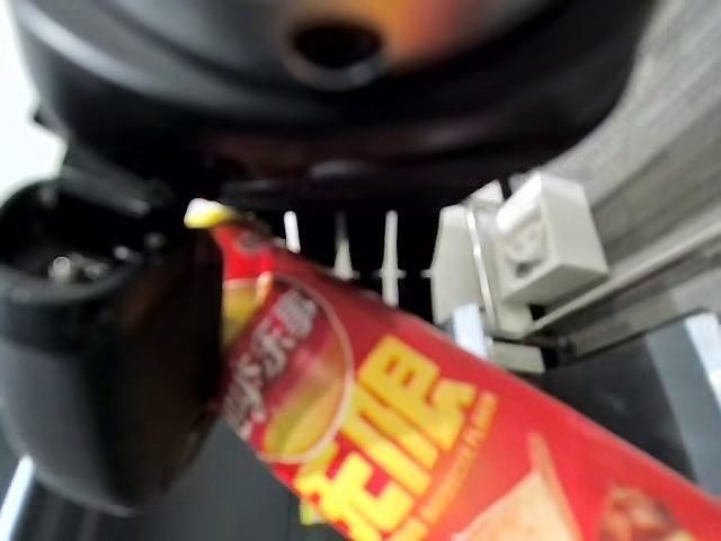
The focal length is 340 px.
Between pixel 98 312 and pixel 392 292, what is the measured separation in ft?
0.330

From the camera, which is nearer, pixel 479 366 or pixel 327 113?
pixel 327 113

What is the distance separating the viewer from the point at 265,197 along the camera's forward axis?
72 millimetres

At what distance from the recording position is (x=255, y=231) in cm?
9.6

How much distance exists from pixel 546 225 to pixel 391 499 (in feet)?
3.062

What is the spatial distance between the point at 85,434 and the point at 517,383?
87mm

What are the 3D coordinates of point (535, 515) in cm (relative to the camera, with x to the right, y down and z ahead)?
(3.3, 4.4, 6.4)

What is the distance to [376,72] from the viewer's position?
45 millimetres

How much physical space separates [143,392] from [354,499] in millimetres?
47

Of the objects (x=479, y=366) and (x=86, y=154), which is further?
(x=479, y=366)

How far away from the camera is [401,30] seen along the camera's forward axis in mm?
42

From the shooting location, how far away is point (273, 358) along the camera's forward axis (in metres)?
0.081

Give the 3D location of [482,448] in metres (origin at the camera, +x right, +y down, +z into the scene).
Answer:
(0.025, 0.034, 0.069)

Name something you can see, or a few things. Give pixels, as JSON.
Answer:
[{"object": "can", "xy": [451, 438]}]

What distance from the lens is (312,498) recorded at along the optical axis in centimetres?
7.4

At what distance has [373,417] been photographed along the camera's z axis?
0.073 m

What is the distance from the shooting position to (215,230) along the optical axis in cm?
9.4

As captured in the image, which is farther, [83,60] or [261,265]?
[261,265]
